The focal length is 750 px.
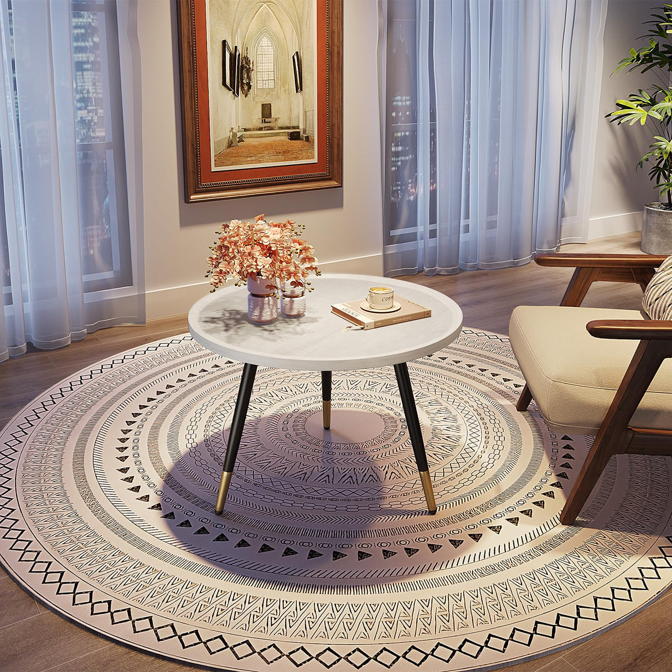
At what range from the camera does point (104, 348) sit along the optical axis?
374 centimetres

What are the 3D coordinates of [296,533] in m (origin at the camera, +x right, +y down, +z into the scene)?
(-0.12, 0.60, 2.25)

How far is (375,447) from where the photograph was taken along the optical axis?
278 cm

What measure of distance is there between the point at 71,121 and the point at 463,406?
2270mm

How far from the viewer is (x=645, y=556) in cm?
215

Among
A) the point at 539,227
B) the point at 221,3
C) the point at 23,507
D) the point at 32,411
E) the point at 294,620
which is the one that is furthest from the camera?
the point at 539,227

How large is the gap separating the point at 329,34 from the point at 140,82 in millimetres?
1189

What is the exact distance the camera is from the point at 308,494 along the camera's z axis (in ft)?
8.09

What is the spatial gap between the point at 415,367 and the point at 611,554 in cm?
150

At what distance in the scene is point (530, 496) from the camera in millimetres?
2461

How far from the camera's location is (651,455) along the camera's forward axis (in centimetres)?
249

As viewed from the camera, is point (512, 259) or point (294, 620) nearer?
point (294, 620)

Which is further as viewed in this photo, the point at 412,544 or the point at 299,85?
the point at 299,85

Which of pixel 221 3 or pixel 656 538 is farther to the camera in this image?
pixel 221 3

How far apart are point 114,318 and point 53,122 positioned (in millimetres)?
1050

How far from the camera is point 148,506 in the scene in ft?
7.88

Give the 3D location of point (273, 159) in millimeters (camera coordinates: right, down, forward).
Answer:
(-363, -1021, 4324)

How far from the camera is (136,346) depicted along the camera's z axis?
3.76m

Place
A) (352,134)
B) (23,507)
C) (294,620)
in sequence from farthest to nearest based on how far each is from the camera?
(352,134) > (23,507) > (294,620)

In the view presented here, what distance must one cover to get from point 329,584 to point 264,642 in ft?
0.89

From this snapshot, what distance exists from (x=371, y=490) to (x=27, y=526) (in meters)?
1.08

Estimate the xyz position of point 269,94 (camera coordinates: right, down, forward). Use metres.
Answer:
(-0.37, -1.36, 4.20)

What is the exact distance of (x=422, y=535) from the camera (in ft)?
7.39
